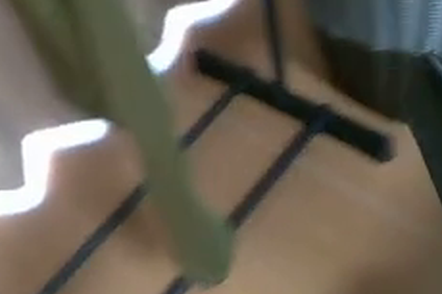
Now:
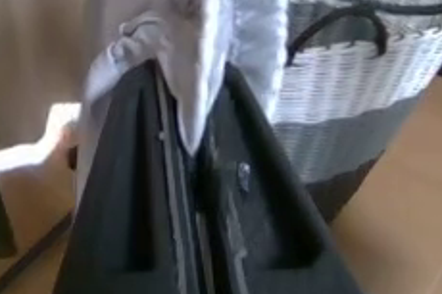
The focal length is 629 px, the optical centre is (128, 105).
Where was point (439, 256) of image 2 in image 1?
out of view
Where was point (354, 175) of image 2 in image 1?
out of view
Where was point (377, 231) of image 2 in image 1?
out of view
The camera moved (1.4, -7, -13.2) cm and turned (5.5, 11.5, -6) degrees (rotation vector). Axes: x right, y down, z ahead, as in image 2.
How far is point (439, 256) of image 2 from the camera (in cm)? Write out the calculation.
Match in image 1: out of view, so can't triangulate
Depth by eye ≈ 111.2 cm
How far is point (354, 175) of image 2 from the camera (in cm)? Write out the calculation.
Match in image 1: out of view, so can't triangulate
Depth by eye ≈ 100.8 cm
